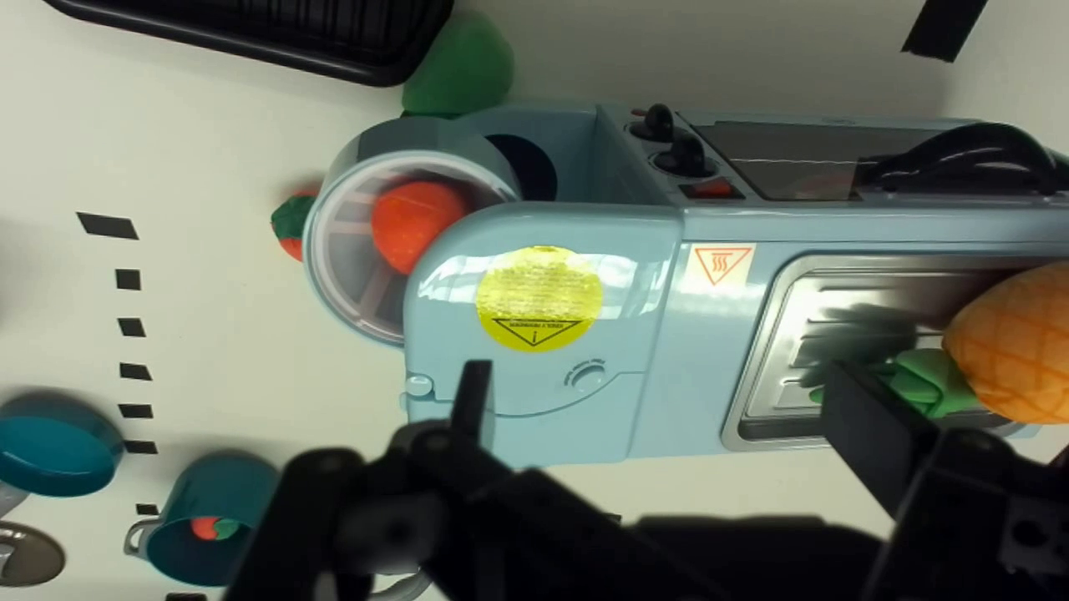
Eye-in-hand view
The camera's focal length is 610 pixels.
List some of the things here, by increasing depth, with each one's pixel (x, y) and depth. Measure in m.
1. red plush ball: [406, 219]; 0.299 m
2. light blue breakfast machine: [657, 280]; 0.317 m
3. orange plush pineapple: [1010, 344]; 0.320 m
4. green plush toy: [929, 381]; 0.354 m
5. green plush toy: [468, 68]; 0.392 m
6. red green plush strawberry: [288, 219]; 0.455 m
7. red green plush strawberry: [204, 528]; 0.628 m

